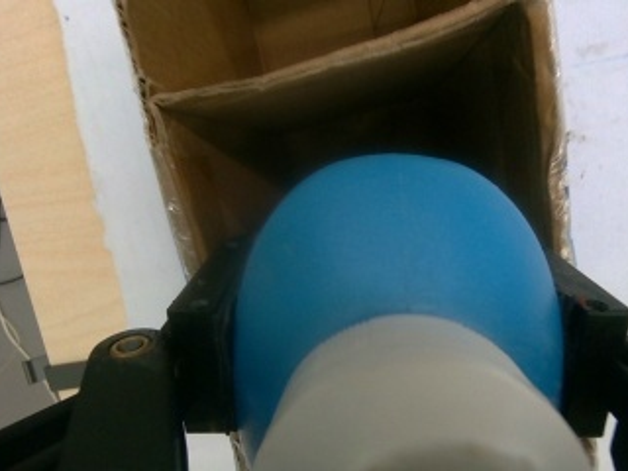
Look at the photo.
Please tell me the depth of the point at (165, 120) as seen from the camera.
11 centimeters.
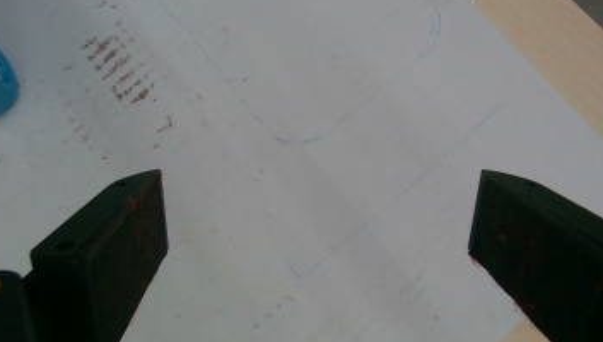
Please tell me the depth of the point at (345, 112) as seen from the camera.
32 centimeters.
